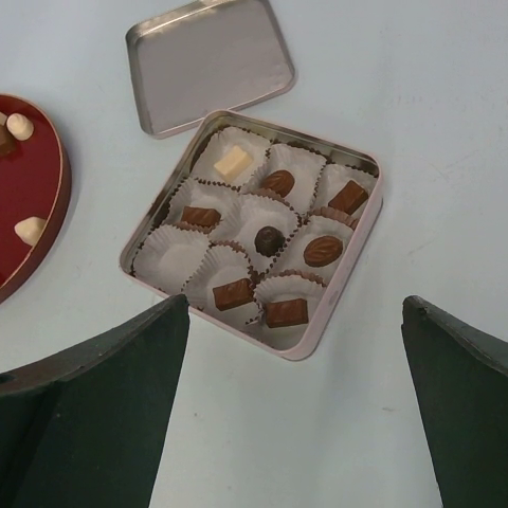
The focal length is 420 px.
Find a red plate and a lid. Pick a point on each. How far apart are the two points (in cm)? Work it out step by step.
Red plate: pixel (24, 184), depth ~ 47.1 cm
Lid: pixel (203, 57), depth ~ 49.4 cm
Difference across the image ~ 25.5 cm
Depth difference = 49.4 - 47.1 = 2.3 cm
Total distance = sqrt(difference across the image**2 + depth difference**2) = sqrt(25.5**2 + 2.3**2) = 25.6 cm
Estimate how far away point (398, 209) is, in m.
0.383
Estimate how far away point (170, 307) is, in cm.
13.1
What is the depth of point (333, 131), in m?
0.425
